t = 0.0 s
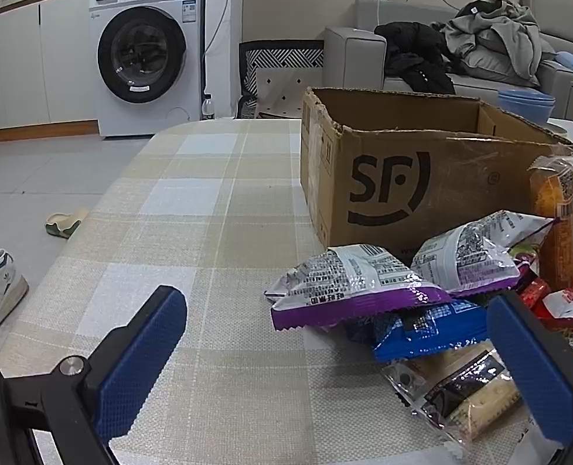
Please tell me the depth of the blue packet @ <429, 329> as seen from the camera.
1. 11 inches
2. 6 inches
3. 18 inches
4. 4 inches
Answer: 2.
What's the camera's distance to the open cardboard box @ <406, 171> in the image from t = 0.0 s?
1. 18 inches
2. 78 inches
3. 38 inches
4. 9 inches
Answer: 4.
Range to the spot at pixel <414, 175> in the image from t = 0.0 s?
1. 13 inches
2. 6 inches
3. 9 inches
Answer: 3.
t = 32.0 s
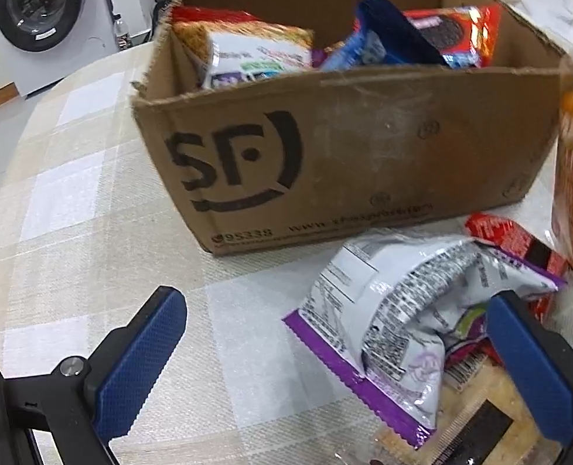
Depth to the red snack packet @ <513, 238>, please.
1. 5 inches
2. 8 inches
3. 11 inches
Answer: 2.
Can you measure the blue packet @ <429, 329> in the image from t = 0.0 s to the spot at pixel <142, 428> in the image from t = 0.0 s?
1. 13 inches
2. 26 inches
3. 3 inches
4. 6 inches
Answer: 4.
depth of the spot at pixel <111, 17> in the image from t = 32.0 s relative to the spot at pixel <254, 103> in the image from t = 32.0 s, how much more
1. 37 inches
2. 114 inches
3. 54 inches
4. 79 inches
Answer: 3.
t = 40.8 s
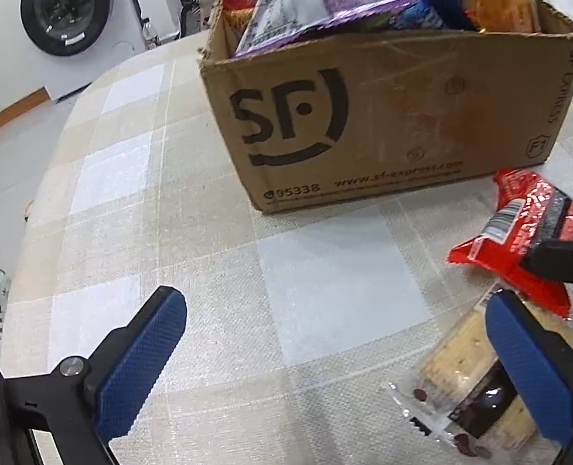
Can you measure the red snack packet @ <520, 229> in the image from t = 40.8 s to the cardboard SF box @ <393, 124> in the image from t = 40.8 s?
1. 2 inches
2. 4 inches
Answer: 2.
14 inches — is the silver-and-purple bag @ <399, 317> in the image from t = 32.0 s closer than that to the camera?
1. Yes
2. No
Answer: 1.
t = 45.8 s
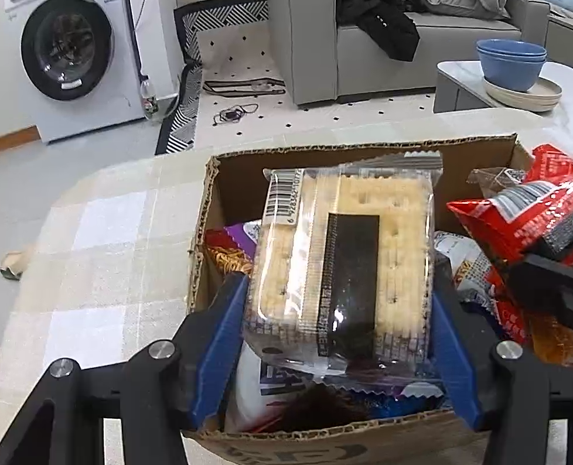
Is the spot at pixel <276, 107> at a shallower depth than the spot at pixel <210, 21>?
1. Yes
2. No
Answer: 1.
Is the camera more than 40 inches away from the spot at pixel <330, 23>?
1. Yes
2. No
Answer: 1.
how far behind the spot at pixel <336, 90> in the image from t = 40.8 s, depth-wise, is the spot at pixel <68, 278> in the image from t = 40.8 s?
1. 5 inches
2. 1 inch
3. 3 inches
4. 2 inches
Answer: 3.
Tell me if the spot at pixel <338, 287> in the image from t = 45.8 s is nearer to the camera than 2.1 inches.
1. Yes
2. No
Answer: 2.
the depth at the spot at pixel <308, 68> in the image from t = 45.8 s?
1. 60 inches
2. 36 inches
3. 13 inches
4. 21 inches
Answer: 1.
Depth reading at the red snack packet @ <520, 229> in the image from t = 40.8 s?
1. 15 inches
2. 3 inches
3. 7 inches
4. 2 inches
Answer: 3.
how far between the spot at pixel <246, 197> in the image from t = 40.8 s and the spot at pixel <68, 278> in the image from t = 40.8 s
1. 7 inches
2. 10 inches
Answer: 1.
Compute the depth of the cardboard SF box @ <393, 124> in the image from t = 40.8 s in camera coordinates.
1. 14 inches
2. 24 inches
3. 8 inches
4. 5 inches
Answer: 3.
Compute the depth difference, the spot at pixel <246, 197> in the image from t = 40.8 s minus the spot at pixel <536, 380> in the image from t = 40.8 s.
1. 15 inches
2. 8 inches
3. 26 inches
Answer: 2.
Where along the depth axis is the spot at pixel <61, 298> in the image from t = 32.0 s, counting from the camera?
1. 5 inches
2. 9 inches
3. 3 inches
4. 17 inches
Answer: 2.
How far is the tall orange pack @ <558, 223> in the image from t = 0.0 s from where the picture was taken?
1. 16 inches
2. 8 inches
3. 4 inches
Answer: 2.
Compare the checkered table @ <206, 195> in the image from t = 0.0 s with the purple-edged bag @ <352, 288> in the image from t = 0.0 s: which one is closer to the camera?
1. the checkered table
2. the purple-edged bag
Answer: 2.
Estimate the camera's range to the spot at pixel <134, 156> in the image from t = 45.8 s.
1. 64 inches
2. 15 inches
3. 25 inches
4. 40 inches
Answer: 1.
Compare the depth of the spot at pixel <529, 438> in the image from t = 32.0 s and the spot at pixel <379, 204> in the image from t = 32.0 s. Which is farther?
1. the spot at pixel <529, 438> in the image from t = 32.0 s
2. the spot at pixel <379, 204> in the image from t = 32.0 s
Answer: 2.
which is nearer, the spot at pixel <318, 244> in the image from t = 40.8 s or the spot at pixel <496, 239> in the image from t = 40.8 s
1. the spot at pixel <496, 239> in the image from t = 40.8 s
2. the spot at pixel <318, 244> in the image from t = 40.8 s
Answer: 1.
